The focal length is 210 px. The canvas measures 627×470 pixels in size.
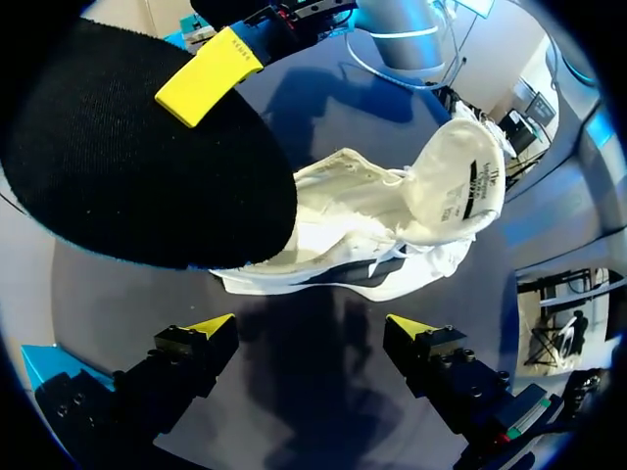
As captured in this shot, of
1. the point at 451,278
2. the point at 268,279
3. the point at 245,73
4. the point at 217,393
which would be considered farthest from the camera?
the point at 451,278

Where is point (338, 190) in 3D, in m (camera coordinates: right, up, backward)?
(0.022, 0.040, -0.165)

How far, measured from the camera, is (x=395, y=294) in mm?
200

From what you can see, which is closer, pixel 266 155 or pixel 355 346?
pixel 266 155

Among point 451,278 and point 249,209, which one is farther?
point 451,278

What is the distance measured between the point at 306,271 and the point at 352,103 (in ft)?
1.070

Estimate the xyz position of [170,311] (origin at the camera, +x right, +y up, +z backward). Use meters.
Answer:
(-0.164, -0.084, -0.190)

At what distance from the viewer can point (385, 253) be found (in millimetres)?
132

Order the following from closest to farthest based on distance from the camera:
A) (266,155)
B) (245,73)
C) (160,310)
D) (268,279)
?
(245,73) → (266,155) → (268,279) → (160,310)

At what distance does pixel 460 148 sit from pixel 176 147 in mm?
130

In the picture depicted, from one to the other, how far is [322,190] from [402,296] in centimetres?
14.8

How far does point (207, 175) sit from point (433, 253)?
0.583ft

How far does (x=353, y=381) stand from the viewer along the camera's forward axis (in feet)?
0.598

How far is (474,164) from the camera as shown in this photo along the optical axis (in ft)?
0.249

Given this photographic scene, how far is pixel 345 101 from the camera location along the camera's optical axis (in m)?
0.307

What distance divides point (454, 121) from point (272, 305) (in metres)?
0.215

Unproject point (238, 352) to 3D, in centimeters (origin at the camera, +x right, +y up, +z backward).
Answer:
(-7.7, -11.8, -18.5)

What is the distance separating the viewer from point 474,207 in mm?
77

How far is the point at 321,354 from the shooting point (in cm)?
19.0

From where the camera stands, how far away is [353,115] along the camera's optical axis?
0.970 feet

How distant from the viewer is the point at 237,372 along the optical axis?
0.583 feet

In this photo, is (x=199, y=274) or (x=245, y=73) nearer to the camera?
(x=245, y=73)

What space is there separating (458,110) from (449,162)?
2.266m
